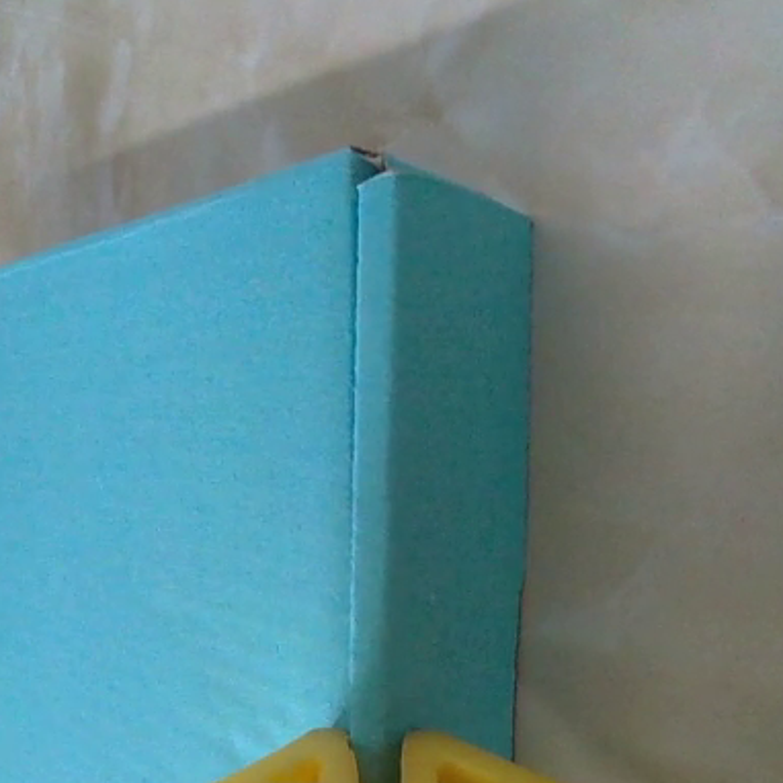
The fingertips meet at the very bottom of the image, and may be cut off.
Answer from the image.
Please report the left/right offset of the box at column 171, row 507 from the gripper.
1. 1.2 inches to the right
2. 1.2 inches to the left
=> 2.
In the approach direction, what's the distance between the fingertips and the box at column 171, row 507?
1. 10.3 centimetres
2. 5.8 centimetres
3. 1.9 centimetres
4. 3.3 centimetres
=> 4.
